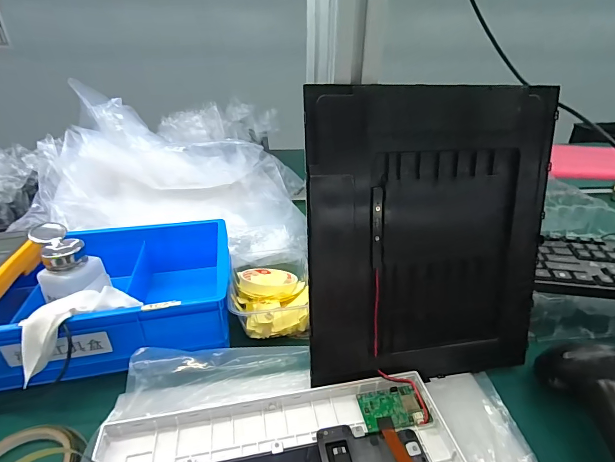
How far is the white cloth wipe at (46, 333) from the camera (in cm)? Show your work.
Opposite edges: (23, 386), (142, 302)
Actual size ≈ 14.9 cm
Size in pixels = √((142 - 23)² + (386 - 302)²) = 146 px
Focal length ≈ 360 px
Distance from the camera = focal length × actual size / size in pixels = 360 × 14.9 / 146 = 36.7 cm
